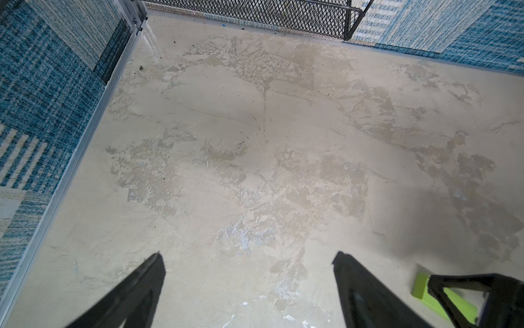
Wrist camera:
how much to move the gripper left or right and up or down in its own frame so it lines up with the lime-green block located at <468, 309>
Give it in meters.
right: 0.253, then down: 0.159
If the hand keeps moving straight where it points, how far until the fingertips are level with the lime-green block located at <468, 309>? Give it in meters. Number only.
0.057
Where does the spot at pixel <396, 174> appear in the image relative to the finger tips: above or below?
above
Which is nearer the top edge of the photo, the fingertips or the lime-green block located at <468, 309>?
the fingertips
